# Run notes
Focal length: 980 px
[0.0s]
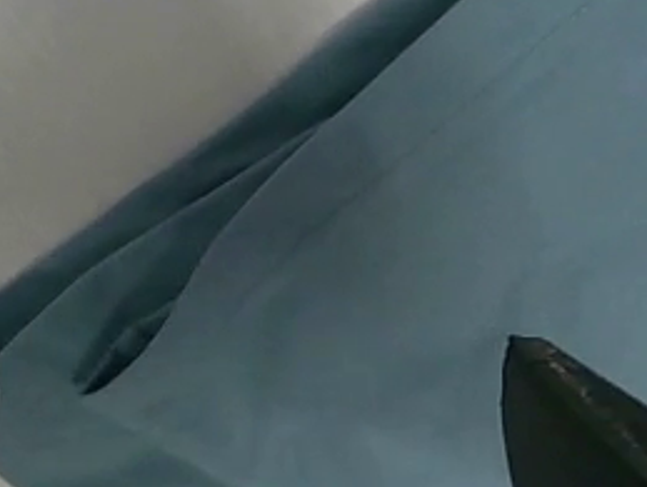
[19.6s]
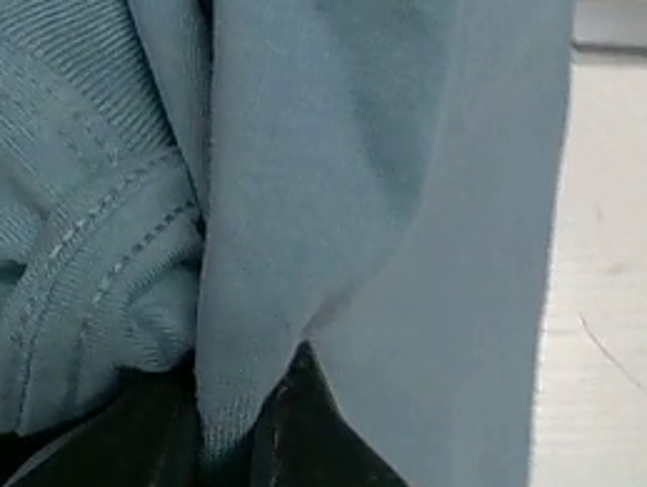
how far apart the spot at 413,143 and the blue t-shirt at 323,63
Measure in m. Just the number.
0.017
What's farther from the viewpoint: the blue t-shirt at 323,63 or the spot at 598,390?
spot at 598,390
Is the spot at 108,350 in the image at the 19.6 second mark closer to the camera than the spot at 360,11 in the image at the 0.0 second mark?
yes
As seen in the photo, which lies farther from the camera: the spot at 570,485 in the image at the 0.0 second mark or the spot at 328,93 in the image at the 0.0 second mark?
spot at 328,93 in the image at the 0.0 second mark
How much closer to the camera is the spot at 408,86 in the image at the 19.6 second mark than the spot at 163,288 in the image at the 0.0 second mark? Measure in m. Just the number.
0.091
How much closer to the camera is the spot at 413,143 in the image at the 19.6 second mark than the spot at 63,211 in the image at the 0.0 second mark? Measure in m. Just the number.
0.083
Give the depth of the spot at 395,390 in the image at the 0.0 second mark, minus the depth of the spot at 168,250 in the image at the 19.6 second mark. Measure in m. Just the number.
0.117
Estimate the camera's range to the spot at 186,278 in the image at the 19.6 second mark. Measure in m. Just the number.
0.128
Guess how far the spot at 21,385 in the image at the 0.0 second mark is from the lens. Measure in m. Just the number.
0.239
